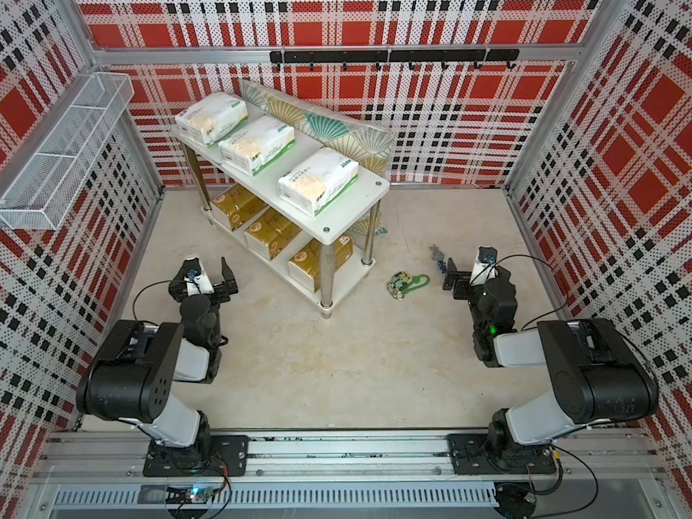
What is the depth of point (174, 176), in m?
1.266
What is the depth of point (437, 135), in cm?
115.1
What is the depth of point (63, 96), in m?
0.824
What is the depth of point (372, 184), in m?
0.763
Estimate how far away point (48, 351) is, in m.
0.780
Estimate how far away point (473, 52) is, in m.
0.909
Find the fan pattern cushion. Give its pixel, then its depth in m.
(372, 143), 0.808 m
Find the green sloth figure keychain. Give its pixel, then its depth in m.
(401, 283), 0.989 m
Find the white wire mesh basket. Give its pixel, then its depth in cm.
(39, 199), 69.3 cm
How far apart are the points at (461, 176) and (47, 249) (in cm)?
117.0
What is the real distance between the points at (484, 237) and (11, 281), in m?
1.139
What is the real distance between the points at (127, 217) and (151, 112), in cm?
31.2
